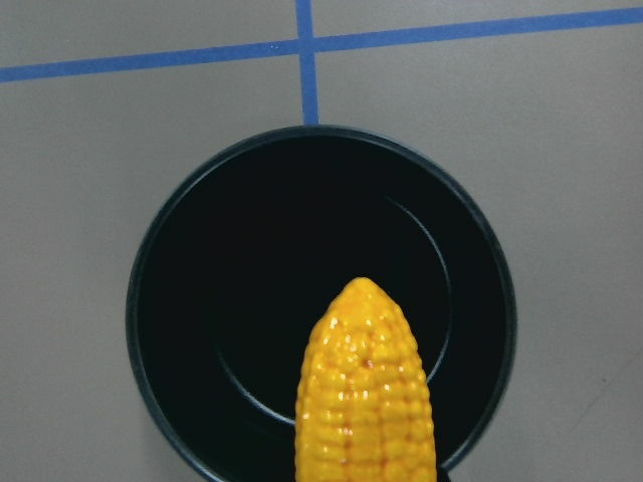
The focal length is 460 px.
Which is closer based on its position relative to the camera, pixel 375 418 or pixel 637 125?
pixel 375 418

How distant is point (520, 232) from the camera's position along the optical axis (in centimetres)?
28.7

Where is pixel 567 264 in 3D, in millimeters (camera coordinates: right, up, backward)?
(150, -15, -284)

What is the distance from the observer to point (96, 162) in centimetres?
30.9

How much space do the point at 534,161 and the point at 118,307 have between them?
0.282 meters

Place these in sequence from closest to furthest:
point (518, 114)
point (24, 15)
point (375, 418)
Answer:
point (375, 418) → point (518, 114) → point (24, 15)

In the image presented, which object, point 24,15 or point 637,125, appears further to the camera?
point 24,15

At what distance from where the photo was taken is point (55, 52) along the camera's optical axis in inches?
12.43

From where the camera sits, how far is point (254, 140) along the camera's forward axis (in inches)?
8.32

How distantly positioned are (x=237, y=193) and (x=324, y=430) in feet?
0.488

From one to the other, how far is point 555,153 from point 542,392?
14.7 centimetres

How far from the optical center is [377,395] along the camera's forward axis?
14.2 cm

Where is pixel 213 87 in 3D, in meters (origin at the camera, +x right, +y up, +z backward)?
(-0.071, 0.100, -0.306)

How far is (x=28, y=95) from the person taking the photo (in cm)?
31.5

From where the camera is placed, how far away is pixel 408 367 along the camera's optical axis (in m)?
0.149

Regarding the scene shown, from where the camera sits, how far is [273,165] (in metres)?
0.243

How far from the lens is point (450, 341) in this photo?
27.1 centimetres

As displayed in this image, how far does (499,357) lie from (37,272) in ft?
0.949

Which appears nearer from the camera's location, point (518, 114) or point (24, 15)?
point (518, 114)

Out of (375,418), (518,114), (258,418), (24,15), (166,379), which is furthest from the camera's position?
(24,15)

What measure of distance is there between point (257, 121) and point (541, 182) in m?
0.183

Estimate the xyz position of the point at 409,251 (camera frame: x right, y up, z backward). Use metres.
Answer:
(0.053, -0.007, -0.281)

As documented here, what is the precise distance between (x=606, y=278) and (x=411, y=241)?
12.1cm
